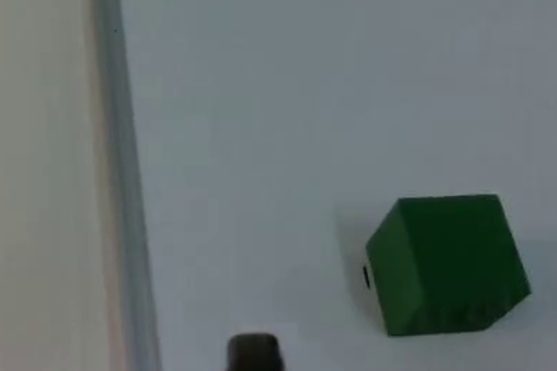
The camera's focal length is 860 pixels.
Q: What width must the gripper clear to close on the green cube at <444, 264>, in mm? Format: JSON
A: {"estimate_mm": 73}
